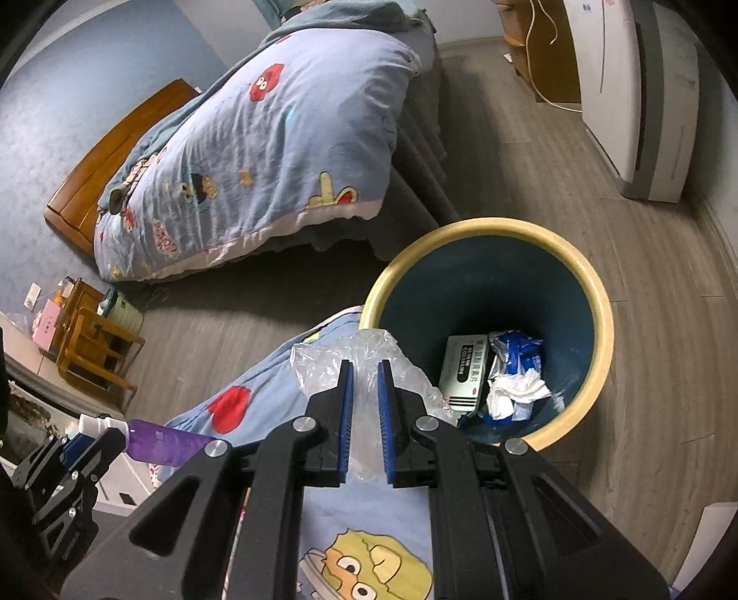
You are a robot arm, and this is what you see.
**Question:** What distance separates the blue wrapper @ (519, 346) from the white-and-green box @ (463, 374)?
a) 15.5 cm b) 9.7 cm
**Answer:** b

**Question:** Is the blue wrapper @ (519, 346) more distant from the camera than 50 cm?
a) No b) Yes
**Answer:** a

**Question:** Tell me how far into the scene the surface at (341, 261) sits, measured from the camera.
a) 238.6 cm b) 163.0 cm c) 111.4 cm d) 76.1 cm
**Answer:** d

